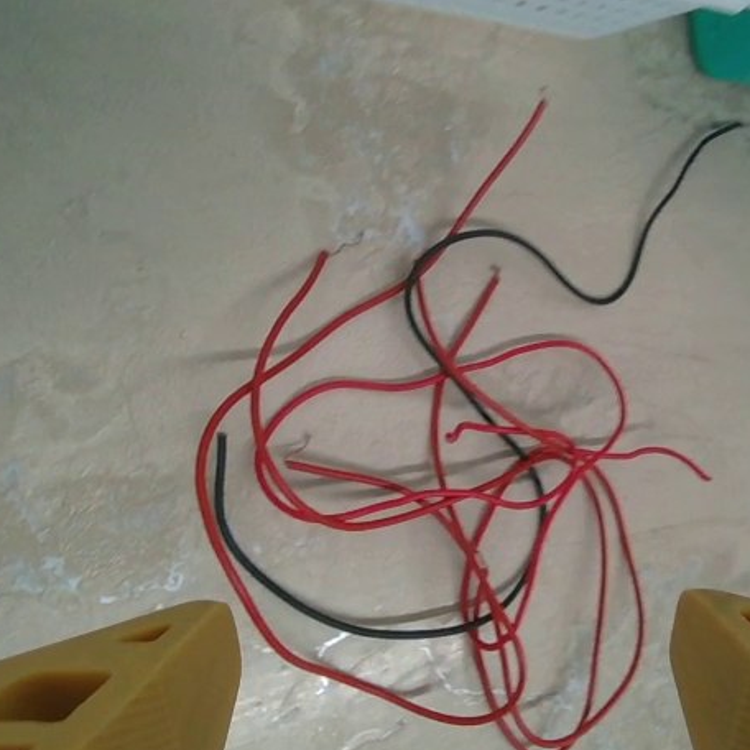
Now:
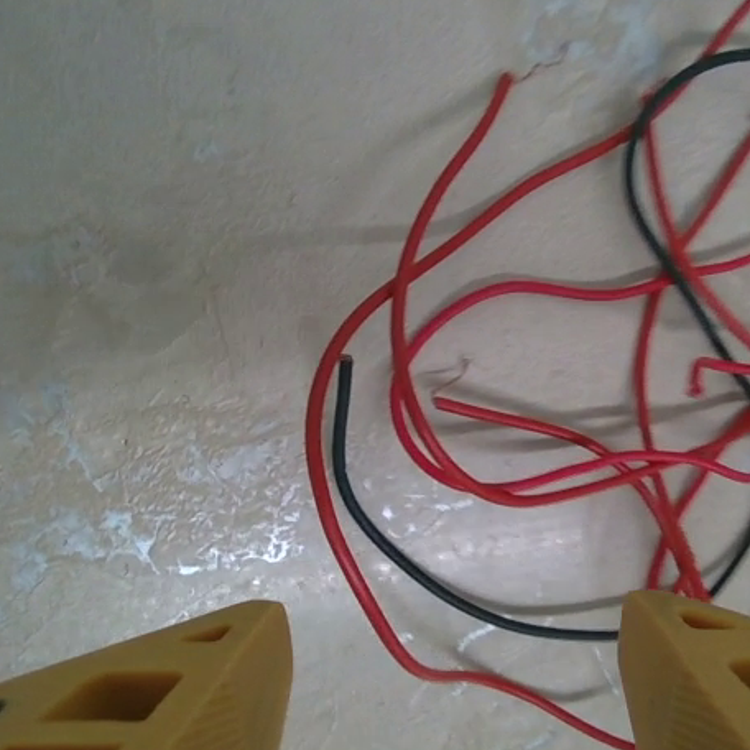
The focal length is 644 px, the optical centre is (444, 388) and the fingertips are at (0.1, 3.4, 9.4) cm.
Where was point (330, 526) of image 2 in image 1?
[221, 555]
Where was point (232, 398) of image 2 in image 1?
[141, 469]
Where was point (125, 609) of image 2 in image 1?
[57, 632]
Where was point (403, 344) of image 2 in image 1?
[261, 425]
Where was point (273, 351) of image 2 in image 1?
[170, 435]
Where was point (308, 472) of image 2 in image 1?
[199, 517]
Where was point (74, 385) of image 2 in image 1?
[26, 465]
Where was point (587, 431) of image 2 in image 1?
[401, 482]
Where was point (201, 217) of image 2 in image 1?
[119, 348]
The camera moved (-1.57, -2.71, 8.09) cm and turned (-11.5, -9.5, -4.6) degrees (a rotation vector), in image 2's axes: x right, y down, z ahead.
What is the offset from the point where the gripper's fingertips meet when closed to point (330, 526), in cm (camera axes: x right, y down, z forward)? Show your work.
Same point in image 1: (221, 555)
Lens distortion: small
Without the rotation = (221, 555) rotated by (11.5, 9.5, 4.6) degrees = (333, 405)
Disparity in y = 405 - 526 = -121 px
Pixels from centre = 405 - 388 = 17 px
Depth = (focal length * move down - pixels from centre * move ahead) / disparity = (644 * (-2.71) - 17 * 8.09) / (-121) = (-1745.24 - 137.53) / (-121) = -1882.77 / (-121) = 15.6 cm
Right of the camera = (x - centre x) * depth / focal length = (330 - 444) * 15.6 / 644 = -2.8 cm
Down from the camera = (y - centre y) * depth / focal length = (526 - 388) * 15.6 / 644 = 3.3 cm
From the fingertips = (right, down, depth) - fingertips = (-2.8, 3.3, 15.6) - (0.1, 3.4, 9.4) = (-2.9, -0.1, 6.2) cm
Between the fingers? no
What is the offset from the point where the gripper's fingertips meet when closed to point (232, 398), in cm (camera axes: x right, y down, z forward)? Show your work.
Same point in image 1: (141, 469)
Lens distortion: small
Without the rotation = (141, 469) rotated by (11.5, 9.5, 4.6) degrees = (263, 319)
Disparity in y = 319 - 398 = -79 px
Pixels from centre = 319 - 388 = -69 px
Depth = (focal length * move down - pixels from centre * move ahead) / disparity = (644 * (-2.71) - (-69) * 8.09) / (-79) = (-1745.24 - (-558.21)) / (-79) = -1187.03 / (-79) = 15.0 cm
Right of the camera = (x - centre x) * depth / focal length = (232 - 444) * 15.0 / 644 = -4.9 cm
Down from the camera = (y - centre y) * depth / focal length = (398 - 388) * 15.0 / 644 = 0.2 cm
From the fingertips = (right, down, depth) - fingertips = (-4.9, 0.2, 15.0) - (0.1, 3.4, 9.4) = (-5.0, -3.2, 5.6) cm
Between the fingers? no
